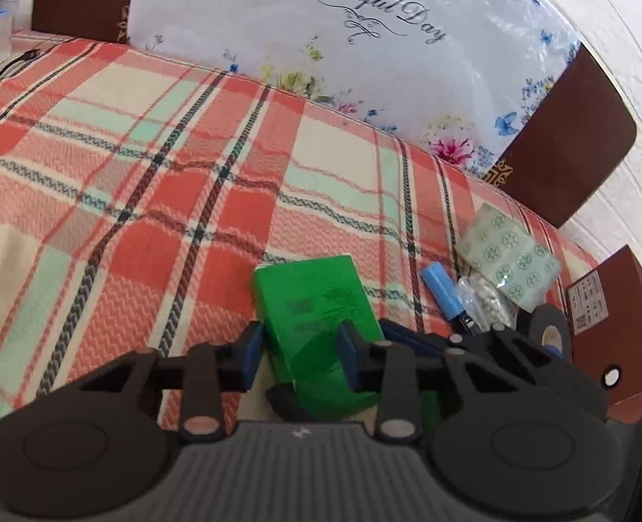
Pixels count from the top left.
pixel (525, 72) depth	27.6 cm.
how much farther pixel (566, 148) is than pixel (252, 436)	28.3 cm.
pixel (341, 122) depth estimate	30.5 cm.
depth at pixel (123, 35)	25.6 cm.
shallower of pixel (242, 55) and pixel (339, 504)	Pixel (339, 504).
